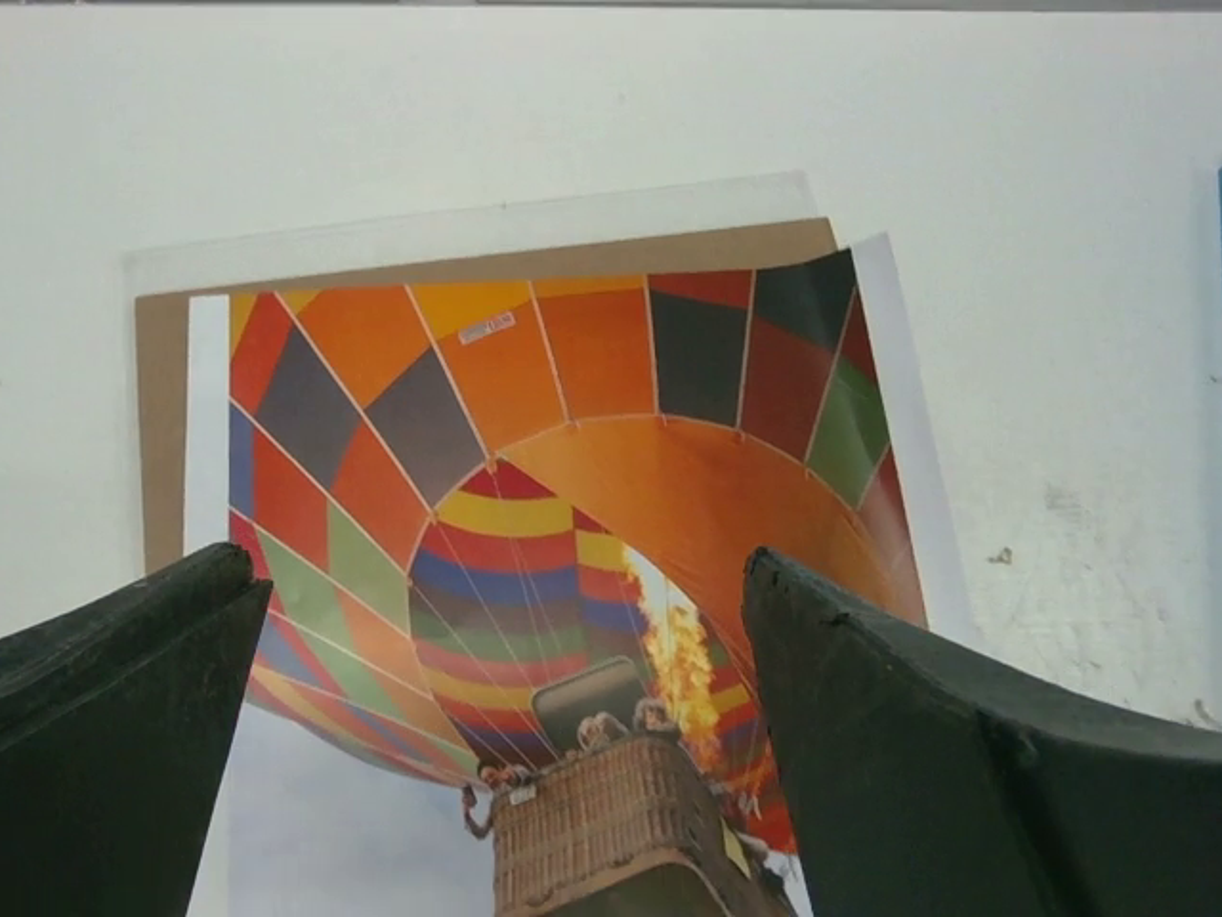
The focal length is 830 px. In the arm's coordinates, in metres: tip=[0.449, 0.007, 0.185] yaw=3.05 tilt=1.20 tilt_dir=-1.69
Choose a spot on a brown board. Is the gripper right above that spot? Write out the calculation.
Brown board: pixel (161, 421)
Where the gripper would land: (479, 652)
Error right in the picture ≈ -0.130 m
Error up in the picture ≈ 0.089 m
Picture right, in the arm's axes = (cos(yaw), sin(yaw)) = (cos(3.05), sin(3.05)) = (-0.996, 0.091)
Picture up, in the arm's axes = (-sin(yaw), cos(yaw)) = (-0.091, -0.996)
Move = error right * picture right + error up * picture up = -0.130 * (-0.996, 0.091) + 0.089 * (-0.091, -0.996) = (0.121, -0.100) m
New position = tip + move = (0.449, 0.007) + (0.121, -0.100) = (0.570, -0.093) m
Length of the move = sqrt(0.121^2 + (-0.100)^2) = 0.157 m
Lined up (within 0.02 m)? 0.157 >= 0.02, so no
